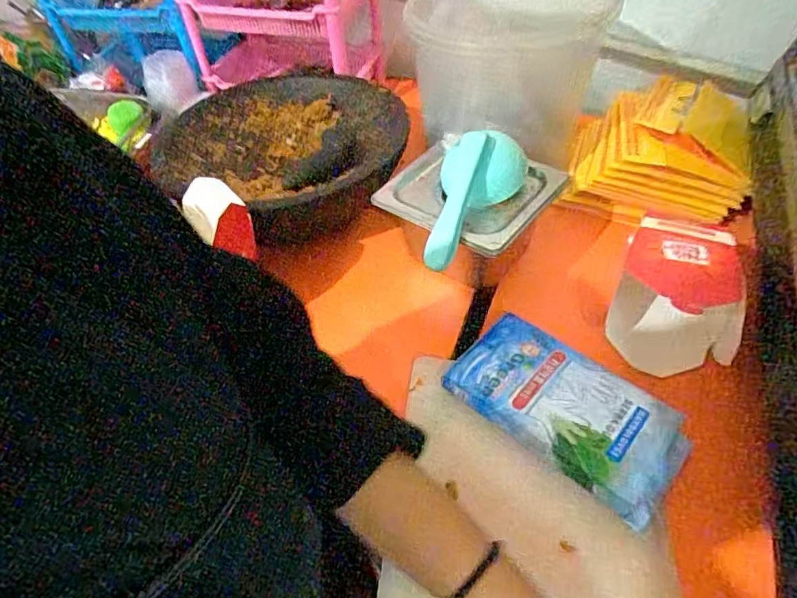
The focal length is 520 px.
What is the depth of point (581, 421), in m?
0.467
